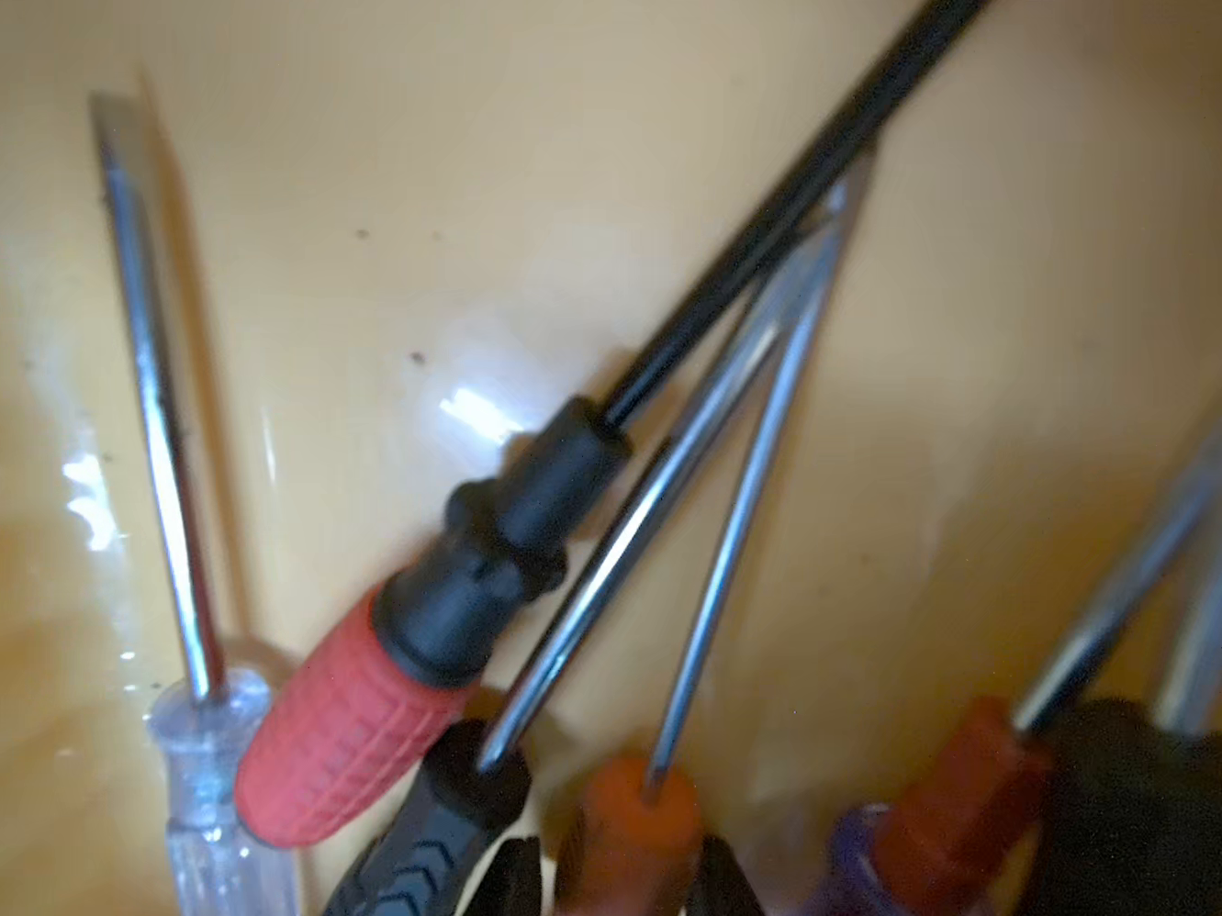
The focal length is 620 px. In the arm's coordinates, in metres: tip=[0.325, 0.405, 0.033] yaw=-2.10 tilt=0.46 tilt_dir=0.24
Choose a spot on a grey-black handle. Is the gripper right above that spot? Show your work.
Grey-black handle: pixel (401, 903)
Going straight down, the gripper lands at: (595, 870)
Error right in the picture: about -0.023 m
Error up in the picture: about 0.000 m
Picture right, in the arm's axes = (cos(yaw), sin(yaw)) = (cos(-2.10), sin(-2.10)) = (-0.505, -0.863)
Picture up, in the arm's axes = (-sin(yaw), cos(yaw)) = (0.863, -0.505)
Move = error right * picture right + error up * picture up = -0.023 * (-0.505, -0.863) + 0.000 * (0.863, -0.505) = (0.012, 0.020) m
Target = tip + move = (0.325, 0.405) + (0.012, 0.020) = (0.337, 0.425) m
Length of the move = sqrt(0.012^2 + 0.020^2) = 0.023 m
Lined up (within 0.02 m)? 0.023 >= 0.02, so no
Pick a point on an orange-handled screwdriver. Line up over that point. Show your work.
Orange-handled screwdriver: pixel (626, 825)
Going straight down, the gripper lands at: (595, 870)
Error right in the picture: about 0.008 m
Error up in the picture: about 0.013 m
Picture right, in the arm's axes = (cos(yaw), sin(yaw)) = (cos(-2.10), sin(-2.10)) = (-0.505, -0.863)
Picture up, in the arm's axes = (-sin(yaw), cos(yaw)) = (0.863, -0.505)
Move = error right * picture right + error up * picture up = 0.008 * (-0.505, -0.863) + 0.013 * (0.863, -0.505) = (0.007, -0.013) m
Target = tip + move = (0.325, 0.405) + (0.007, -0.013) = (0.332, 0.392) m
Length of the move = sqrt(0.007^2 + (-0.013)^2) = 0.015 m
Lined up before moving (within 0.02 m)? 0.015 < 0.02, so yes
